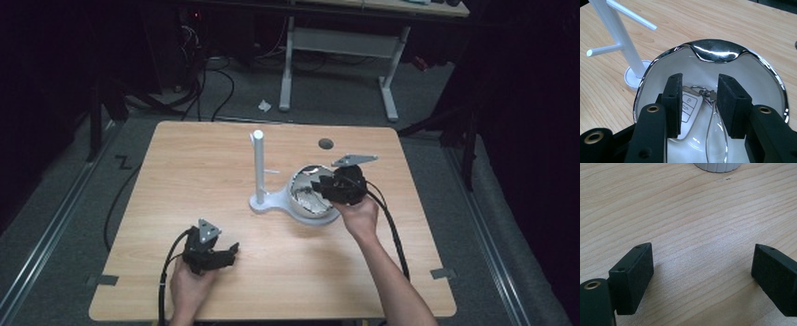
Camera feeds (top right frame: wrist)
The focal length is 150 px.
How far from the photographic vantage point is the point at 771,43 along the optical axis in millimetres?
277

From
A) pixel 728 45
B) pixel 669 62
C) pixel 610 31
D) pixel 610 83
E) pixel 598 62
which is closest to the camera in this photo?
pixel 728 45

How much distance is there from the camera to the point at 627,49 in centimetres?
19.3

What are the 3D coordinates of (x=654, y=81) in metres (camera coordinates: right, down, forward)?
(-0.036, 0.000, 0.155)

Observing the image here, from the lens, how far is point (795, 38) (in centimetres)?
27.8

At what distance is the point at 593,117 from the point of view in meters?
0.229

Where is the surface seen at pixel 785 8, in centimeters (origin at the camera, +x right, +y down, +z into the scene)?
(89.2, -67.3, 135.0)

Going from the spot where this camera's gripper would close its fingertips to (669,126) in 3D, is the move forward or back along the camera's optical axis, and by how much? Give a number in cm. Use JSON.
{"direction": "back", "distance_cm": 3.3}

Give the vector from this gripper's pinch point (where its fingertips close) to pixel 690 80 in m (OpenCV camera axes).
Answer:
(-0.006, -0.008, 0.073)

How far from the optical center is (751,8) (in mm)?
341

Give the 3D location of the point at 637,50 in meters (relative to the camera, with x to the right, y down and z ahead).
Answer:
(-0.105, -0.063, 0.301)

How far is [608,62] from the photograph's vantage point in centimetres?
29.1

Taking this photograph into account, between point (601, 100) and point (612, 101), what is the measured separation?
20 mm

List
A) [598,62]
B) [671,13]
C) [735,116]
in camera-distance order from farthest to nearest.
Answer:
[671,13] > [598,62] > [735,116]

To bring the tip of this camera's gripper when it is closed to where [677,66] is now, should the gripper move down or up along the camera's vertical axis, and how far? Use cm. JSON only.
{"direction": "up", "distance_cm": 2.3}

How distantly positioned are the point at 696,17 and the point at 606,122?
0.926 feet

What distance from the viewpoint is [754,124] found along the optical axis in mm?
69

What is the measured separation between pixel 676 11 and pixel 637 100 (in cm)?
29.6

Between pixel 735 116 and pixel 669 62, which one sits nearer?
pixel 735 116

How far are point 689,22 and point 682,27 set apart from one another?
0.074 ft

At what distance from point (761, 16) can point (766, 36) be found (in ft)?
0.210

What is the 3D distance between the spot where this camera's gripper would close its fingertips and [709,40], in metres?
0.045

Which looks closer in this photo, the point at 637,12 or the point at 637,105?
the point at 637,105

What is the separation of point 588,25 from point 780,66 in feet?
1.440

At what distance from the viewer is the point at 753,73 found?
0.138m

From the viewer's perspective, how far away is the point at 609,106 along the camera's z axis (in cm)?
23.7

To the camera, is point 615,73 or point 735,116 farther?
point 615,73
